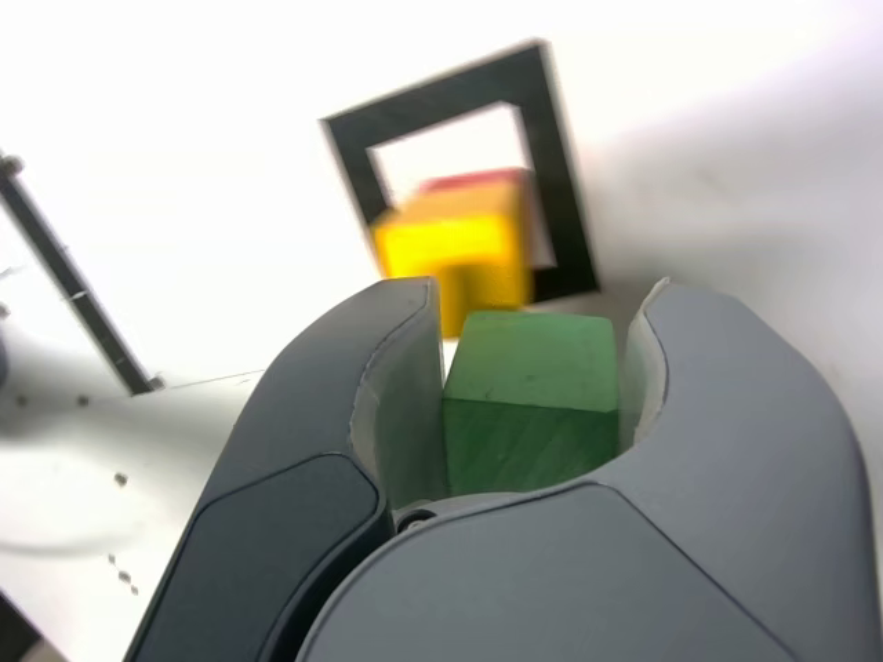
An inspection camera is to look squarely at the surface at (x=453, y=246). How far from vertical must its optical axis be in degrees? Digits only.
3
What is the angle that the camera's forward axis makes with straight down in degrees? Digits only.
30
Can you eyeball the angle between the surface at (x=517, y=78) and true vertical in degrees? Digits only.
90
